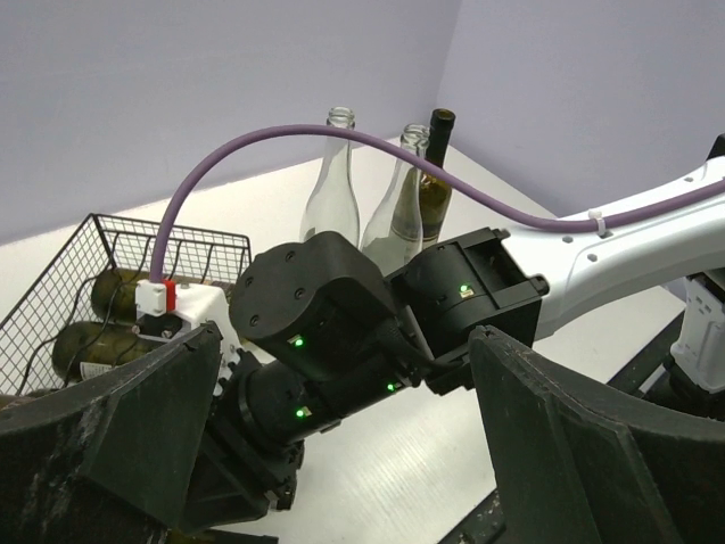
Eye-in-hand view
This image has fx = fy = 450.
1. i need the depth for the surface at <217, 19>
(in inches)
Approximately 27.1 inches.
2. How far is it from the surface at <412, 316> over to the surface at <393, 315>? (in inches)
Approximately 1.3 inches.
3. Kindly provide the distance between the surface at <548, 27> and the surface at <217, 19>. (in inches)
Approximately 23.8 inches.
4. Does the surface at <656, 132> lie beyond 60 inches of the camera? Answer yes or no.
No.
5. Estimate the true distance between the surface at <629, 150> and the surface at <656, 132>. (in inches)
Approximately 2.0 inches.
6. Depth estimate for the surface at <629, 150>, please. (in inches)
Approximately 31.8 inches.
